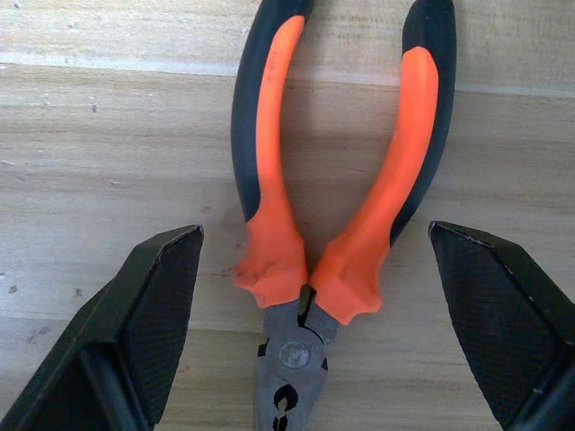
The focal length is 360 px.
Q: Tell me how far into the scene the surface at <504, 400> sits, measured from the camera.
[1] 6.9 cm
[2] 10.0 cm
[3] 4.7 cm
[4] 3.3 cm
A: 1
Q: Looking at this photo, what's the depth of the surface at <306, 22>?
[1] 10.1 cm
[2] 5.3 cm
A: 1
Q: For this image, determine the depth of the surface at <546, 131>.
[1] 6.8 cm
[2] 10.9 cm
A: 2
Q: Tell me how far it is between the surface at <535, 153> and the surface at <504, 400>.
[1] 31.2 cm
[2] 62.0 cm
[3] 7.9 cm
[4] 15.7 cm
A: 3
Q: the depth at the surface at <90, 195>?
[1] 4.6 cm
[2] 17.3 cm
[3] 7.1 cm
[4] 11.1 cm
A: 4
